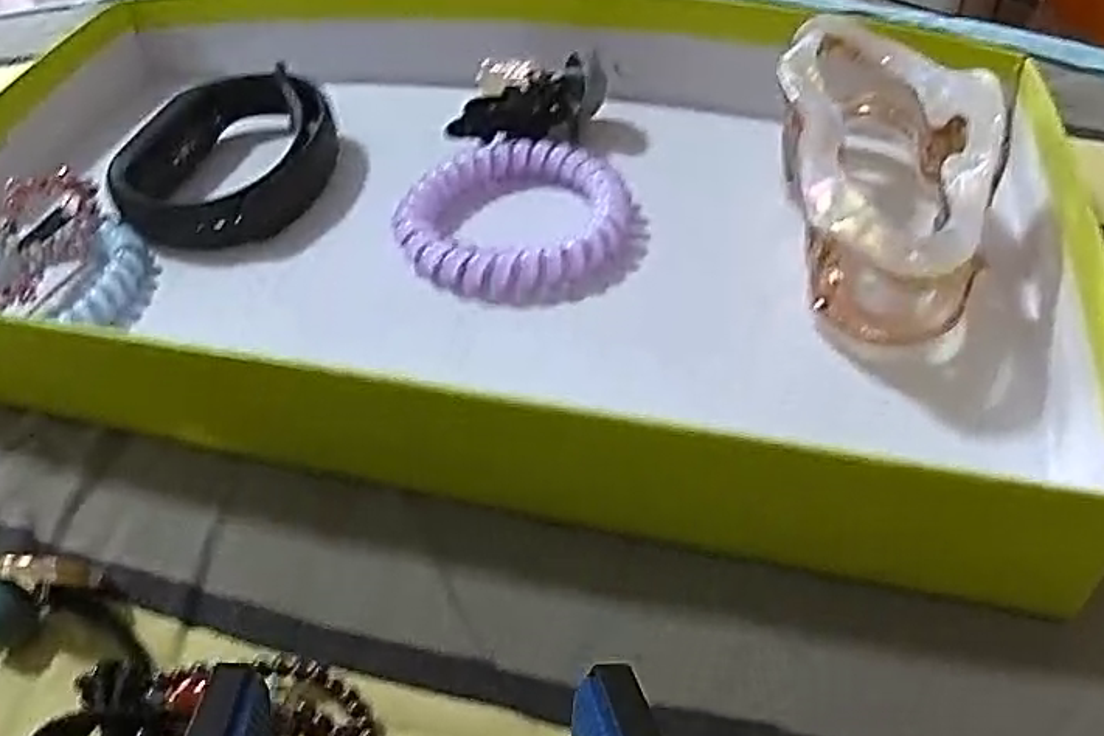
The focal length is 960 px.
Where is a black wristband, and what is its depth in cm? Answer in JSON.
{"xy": [157, 157], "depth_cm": 23.8}
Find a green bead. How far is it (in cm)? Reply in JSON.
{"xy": [2, 606], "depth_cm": 15.8}
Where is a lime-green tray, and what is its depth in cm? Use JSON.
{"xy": [1028, 542], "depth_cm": 12.5}
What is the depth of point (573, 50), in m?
0.248
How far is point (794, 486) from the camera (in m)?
0.135
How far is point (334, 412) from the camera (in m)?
0.160
